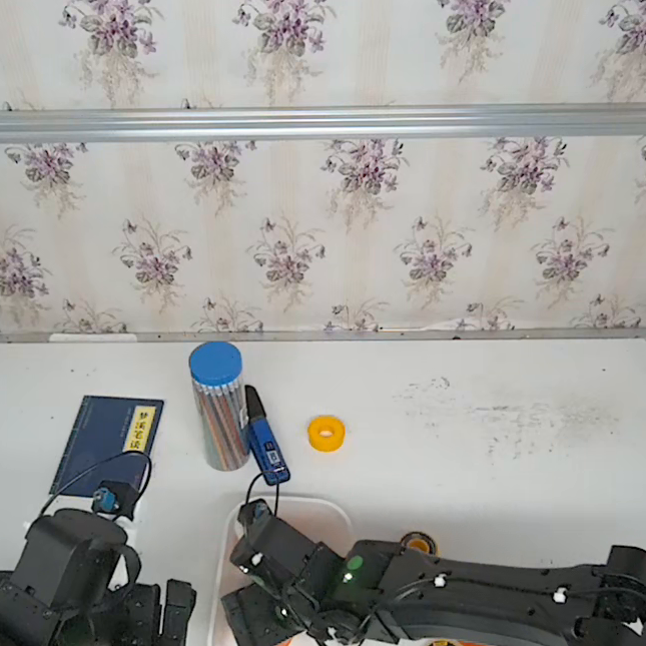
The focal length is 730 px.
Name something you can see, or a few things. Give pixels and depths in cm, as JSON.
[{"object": "blue-lidded pencil tube", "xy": [217, 368], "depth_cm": 93.5}, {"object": "blue stapler", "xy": [272, 466], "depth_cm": 102.8}, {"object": "yellow tape roll", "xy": [327, 434], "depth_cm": 109.8}]
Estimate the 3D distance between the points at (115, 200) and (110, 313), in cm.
22.6
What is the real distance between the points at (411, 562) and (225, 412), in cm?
41.8
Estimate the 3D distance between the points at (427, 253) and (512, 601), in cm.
75.2
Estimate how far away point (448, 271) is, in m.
1.198
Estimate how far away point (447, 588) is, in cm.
56.9
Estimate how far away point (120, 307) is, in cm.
123.4
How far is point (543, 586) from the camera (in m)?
0.523
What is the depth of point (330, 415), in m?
1.132
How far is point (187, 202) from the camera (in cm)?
108.3
